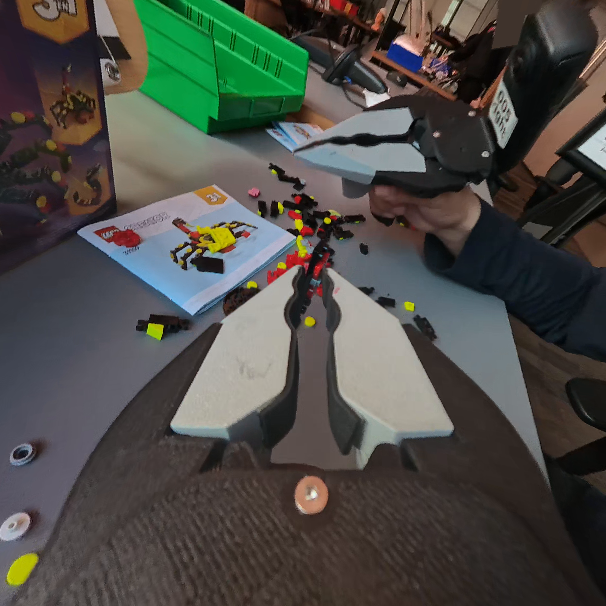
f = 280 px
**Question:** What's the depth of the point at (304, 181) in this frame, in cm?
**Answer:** That's 36.6 cm.

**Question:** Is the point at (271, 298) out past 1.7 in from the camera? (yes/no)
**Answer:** Yes.

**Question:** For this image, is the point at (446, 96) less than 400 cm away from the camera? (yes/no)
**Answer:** Yes.

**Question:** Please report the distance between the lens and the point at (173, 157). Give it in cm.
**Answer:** It's roughly 30.5 cm from the lens.

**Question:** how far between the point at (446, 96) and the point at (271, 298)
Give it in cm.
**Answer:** I'd say 273.6 cm.

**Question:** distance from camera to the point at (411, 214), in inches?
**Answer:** It's 11.6 in away.

